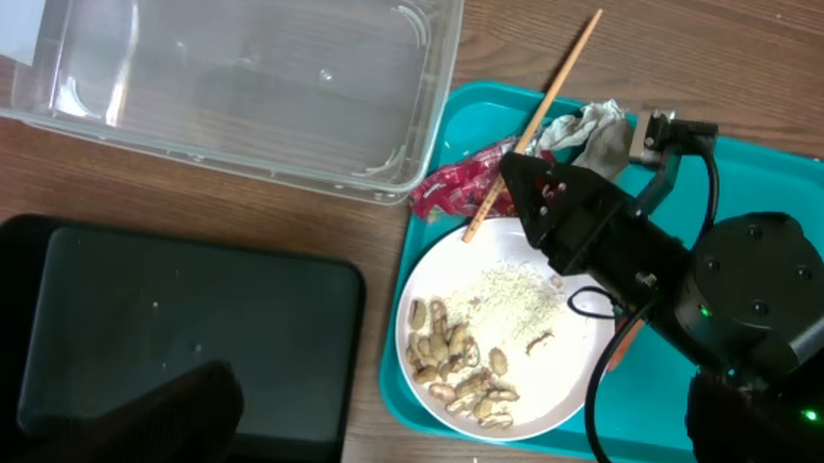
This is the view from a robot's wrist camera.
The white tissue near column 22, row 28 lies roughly forty-three centimetres from the fingertips.
